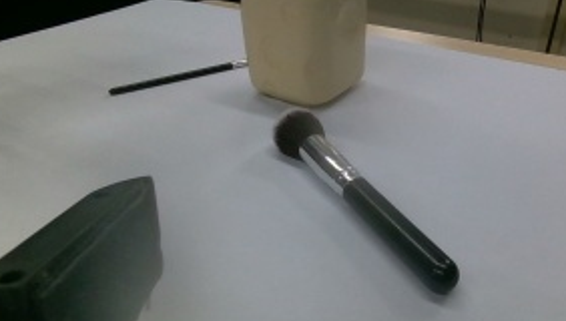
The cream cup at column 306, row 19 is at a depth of 12.2 in.
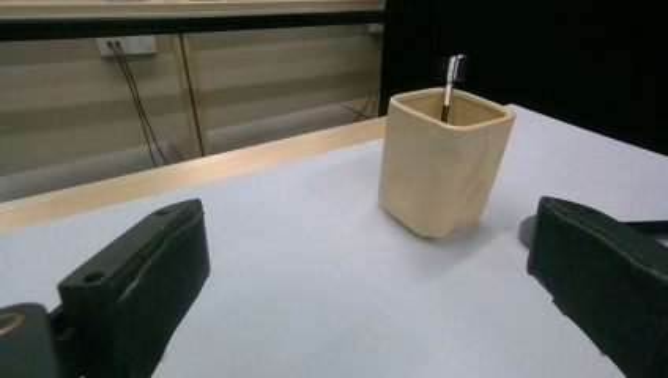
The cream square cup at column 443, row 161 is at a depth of 9.9 in.
